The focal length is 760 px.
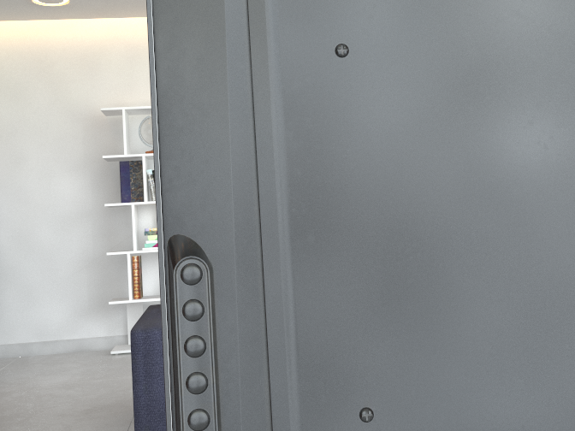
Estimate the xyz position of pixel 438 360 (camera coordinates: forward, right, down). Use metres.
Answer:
(0.45, 0.09, 0.08)

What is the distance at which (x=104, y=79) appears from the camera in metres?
5.92

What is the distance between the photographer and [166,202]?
461mm

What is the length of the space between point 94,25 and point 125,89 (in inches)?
22.3

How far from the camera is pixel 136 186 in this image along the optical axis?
5708 millimetres

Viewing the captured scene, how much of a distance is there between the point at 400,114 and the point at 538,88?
0.29ft

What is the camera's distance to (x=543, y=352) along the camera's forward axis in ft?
1.49

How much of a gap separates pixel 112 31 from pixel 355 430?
5895 mm

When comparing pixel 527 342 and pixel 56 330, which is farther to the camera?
pixel 56 330

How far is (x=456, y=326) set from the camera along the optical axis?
449 mm

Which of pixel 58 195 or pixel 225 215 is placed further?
pixel 58 195

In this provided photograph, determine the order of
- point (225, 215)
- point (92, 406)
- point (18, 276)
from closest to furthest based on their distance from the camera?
point (225, 215) < point (92, 406) < point (18, 276)

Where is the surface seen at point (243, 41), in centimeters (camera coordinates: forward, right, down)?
(45, -3, -10)

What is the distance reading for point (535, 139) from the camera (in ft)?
1.50

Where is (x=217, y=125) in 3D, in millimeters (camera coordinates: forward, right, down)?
(450, -42, -54)

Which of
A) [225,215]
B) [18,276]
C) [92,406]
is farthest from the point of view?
[18,276]

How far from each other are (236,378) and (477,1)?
0.88 feet

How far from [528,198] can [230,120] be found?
7.3 inches

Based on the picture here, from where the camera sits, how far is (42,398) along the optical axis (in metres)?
4.24

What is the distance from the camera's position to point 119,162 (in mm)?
5706

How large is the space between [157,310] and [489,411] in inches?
127

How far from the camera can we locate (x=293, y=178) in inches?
17.3

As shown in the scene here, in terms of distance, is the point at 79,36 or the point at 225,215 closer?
the point at 225,215
